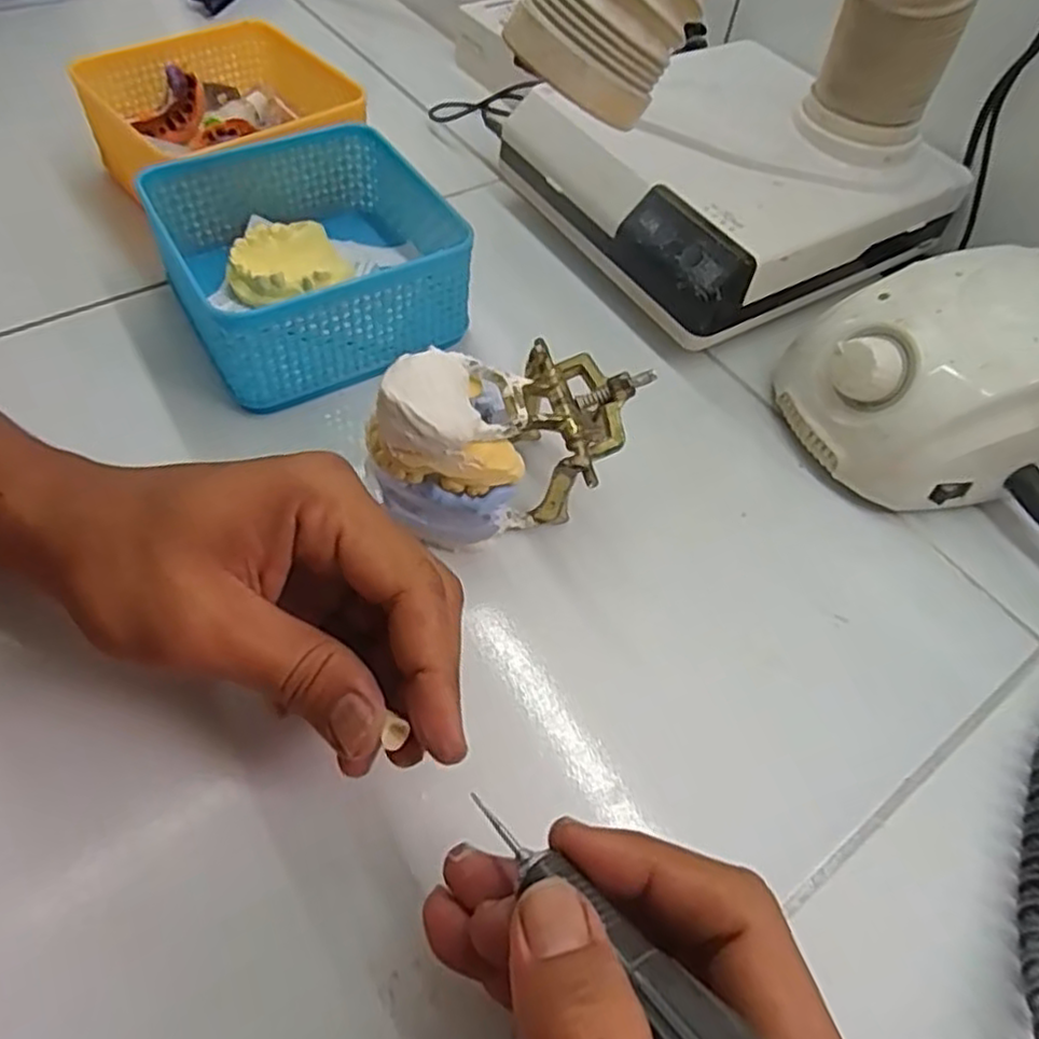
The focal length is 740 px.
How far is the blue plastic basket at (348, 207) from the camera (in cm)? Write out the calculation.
Endpoints: (190, 325), (470, 226)
True size ≈ 15.9 cm
Apparent size = √((470 − 190)² + (325 − 226)²) = 297 px
Distance from the camera = focal length × true size ÷ apparent size = 740 × 15.9 ÷ 297 = 39.6 cm
